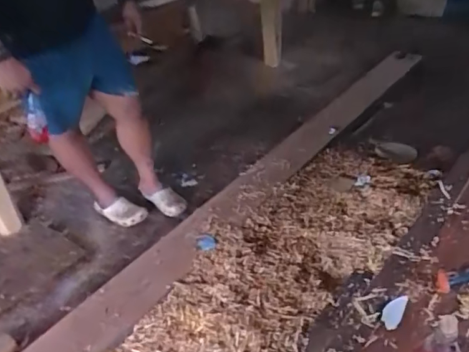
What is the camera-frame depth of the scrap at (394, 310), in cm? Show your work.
Edges: (401, 296), (388, 330)
Real size across the view ≈ 6.3 cm
Size in the image = √((401 - 388)² + (330 - 296)²) = 36 px
Focal length ≈ 470 px
Distance = focal length · real size / size in the image = 470 · 6.3 / 36 = 82.2 cm
